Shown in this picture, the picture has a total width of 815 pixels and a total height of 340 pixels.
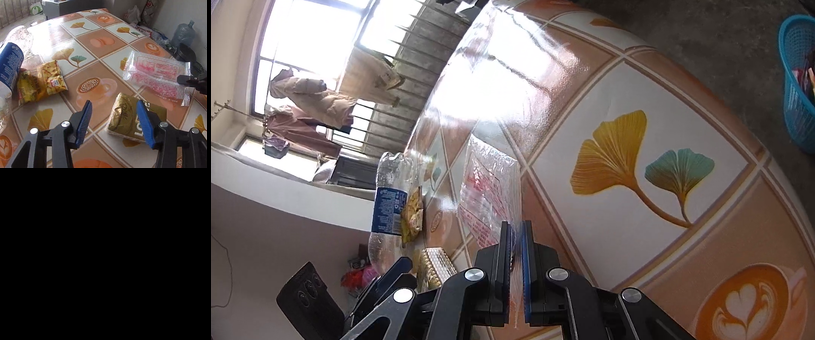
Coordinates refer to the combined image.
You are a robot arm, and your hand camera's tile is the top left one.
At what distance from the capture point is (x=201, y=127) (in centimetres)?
14.5

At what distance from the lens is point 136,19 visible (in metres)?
1.230

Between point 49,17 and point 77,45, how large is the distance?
0.946 metres

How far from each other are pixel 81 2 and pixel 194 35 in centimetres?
131.2

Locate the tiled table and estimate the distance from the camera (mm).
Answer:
(95,42), 252 mm

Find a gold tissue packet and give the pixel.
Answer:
[127, 115]

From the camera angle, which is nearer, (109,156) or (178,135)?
(178,135)

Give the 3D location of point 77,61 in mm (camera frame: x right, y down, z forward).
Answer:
(-51, -44, 211)

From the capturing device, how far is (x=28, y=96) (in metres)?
0.140

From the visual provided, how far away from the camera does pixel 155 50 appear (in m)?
0.263

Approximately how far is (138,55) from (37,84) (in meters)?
0.200

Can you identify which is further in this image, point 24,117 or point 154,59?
point 154,59

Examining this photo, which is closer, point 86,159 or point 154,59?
point 86,159

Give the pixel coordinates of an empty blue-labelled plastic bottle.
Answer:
(0, 78)

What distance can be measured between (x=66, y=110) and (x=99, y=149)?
7.1cm

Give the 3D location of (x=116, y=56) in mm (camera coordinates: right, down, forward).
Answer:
(26, -59, 231)

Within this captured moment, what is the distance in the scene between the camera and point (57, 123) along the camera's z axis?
0.461 ft

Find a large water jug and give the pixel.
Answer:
(184,33)

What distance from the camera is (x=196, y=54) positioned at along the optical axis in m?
1.114

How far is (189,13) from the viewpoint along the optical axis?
0.861 m

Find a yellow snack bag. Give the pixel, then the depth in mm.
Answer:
(41,83), 154 mm

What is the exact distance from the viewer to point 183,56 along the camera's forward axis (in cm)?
84.1

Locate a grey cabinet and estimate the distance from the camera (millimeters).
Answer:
(66,4), 715 millimeters
